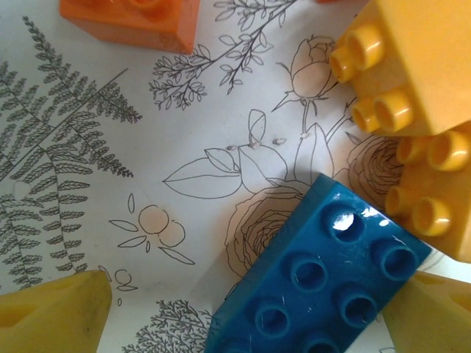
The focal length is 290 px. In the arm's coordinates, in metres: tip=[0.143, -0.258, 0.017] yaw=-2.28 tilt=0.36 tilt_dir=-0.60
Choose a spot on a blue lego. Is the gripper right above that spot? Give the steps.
Blue lego: pixel (323, 287)
Spot straight below the gripper: (243, 281)
Offset right in the image ≈ 0.022 m
Offset up in the image ≈ 0.005 m (measured in the arm's xy plane; from this camera angle, the point appears below the landing spot)
Image right, in the arm's axes = (cos(yaw), sin(yaw)) = (cos(-2.28), sin(-2.28)) = (-0.651, -0.759)
Image up, in the arm's axes = (-sin(yaw), cos(yaw)) = (0.759, -0.651)
Move = offset right × image right + offset up × image up = 0.022 × (-0.651, -0.759) + 0.005 × (0.759, -0.651) = (-0.011, -0.020) m
New position = tip + move = (0.143, -0.258) + (-0.011, -0.020) = (0.132, -0.278) m
Length of the move = √((-0.011)² + (-0.020)²) = 0.023 m
Lined up (within 0.02 m)? 0.023 ≥ 0.02, so no
